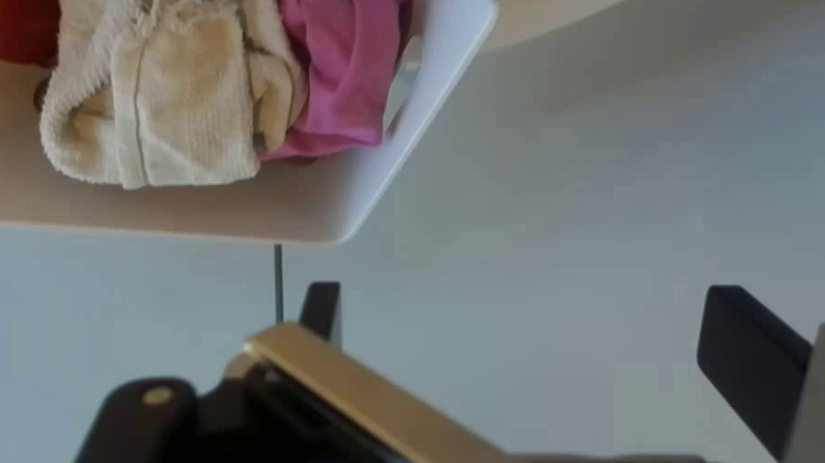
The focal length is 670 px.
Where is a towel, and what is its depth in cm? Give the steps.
Position in the image: (178, 73)
Endpoints: (58, 40), (282, 35)
Apparent span = √((282 − 58)² + (40 − 35)²) = 224 px
Physical span ≈ 13.5 cm
Depth = focal length × physical span ÷ apparent span = 670 × 13.5 ÷ 224 = 40.4 cm
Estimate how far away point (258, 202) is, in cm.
54.0
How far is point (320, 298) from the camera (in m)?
0.14
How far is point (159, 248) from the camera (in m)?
1.01
